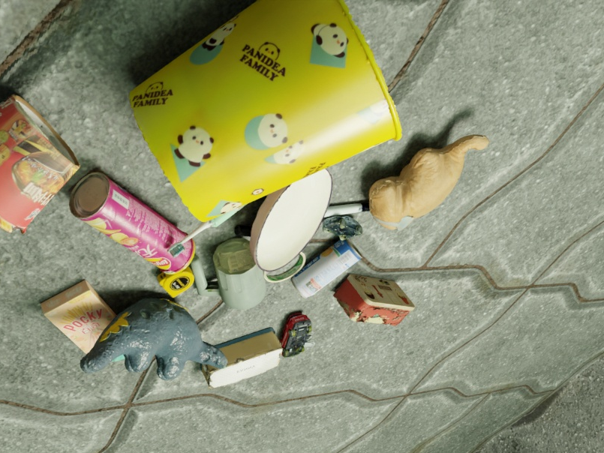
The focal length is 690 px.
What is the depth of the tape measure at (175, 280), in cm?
116.4
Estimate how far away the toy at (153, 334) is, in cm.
119.2
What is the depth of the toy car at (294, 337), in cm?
147.0
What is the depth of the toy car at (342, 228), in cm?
123.3
